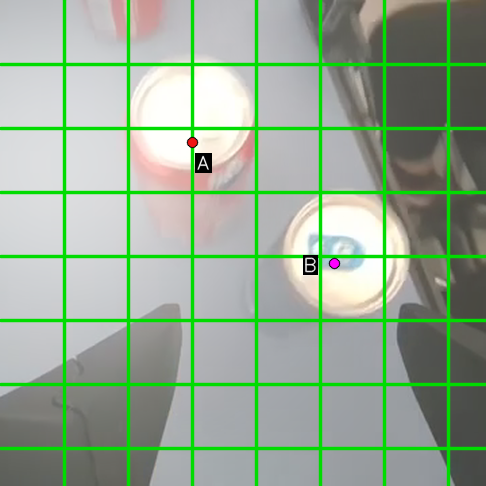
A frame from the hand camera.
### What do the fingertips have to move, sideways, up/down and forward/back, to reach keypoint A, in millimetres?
Left: 34 mm / up: 35 mm / forward: 85 mm.

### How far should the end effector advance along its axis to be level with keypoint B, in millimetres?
59 mm.

